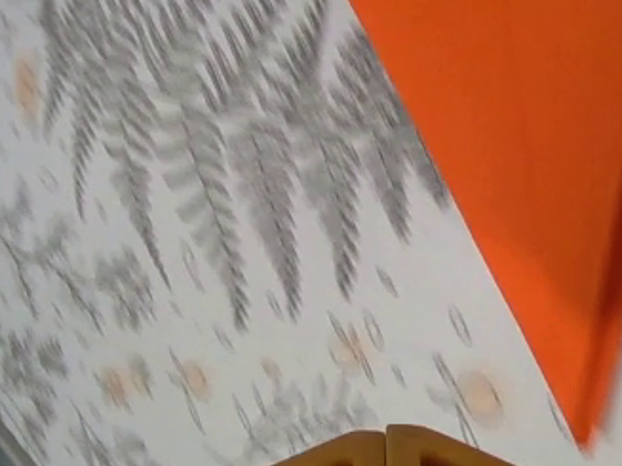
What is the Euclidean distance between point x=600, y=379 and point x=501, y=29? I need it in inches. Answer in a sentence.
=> The direct distance between point x=600, y=379 and point x=501, y=29 works out to 2.4 in.
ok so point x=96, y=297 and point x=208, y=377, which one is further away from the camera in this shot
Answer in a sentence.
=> Between point x=96, y=297 and point x=208, y=377, the greater distance from the camera belongs to point x=96, y=297.
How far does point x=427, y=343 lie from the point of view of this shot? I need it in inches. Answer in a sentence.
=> From where the picture was taken, point x=427, y=343 is about 5.8 in away.
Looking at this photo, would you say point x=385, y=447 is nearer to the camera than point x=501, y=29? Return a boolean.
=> True
